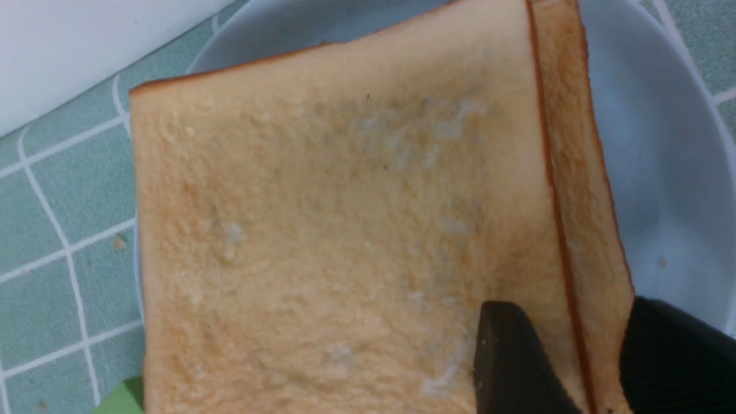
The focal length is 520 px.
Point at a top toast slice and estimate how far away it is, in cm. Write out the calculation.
Position in the image: (344, 230)
Edges: (139, 227), (613, 203)
Size in pixels = sqrt((613 - 139)^2 + (227 - 203)^2) = 475 px
Real size: about 12.3 cm
Distance from the camera = focal length * real size / size in pixels = 520 * 12.3 / 475 = 13.5 cm
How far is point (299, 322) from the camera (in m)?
0.135
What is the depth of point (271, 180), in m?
0.138
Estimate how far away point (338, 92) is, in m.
0.136
